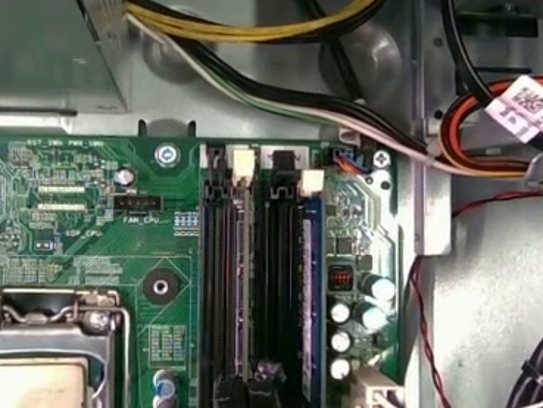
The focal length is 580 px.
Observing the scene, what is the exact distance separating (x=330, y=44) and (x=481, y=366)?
5.20 inches

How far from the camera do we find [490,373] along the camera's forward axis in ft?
0.755

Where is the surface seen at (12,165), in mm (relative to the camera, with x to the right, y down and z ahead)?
(-85, -12, 183)

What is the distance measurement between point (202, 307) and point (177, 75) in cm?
8.0

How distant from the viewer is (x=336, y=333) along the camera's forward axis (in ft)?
0.628

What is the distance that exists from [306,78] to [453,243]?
8.3cm

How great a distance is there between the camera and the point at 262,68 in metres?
0.205

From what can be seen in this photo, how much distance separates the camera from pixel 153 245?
0.191 metres

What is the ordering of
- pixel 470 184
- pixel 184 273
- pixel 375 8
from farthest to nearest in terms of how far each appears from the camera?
1. pixel 470 184
2. pixel 184 273
3. pixel 375 8

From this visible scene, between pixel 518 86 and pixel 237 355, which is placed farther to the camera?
pixel 237 355

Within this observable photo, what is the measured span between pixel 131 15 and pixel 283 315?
10.6 cm

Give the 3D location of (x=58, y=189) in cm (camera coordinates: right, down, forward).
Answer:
(-7.0, -0.5, 18.6)

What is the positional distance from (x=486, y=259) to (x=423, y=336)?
0.044 meters

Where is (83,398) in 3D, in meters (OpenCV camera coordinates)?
(-0.060, 0.062, 0.182)

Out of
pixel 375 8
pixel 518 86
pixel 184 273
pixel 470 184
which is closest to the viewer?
pixel 518 86

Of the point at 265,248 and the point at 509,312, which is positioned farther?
the point at 509,312

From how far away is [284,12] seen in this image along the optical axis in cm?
20.9

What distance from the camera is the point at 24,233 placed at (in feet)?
0.602

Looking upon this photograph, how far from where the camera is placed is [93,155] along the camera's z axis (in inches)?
7.38

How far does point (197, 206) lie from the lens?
19.4 centimetres

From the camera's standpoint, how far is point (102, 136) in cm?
18.8

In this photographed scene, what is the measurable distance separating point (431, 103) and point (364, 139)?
33mm

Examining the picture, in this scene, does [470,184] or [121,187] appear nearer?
[121,187]
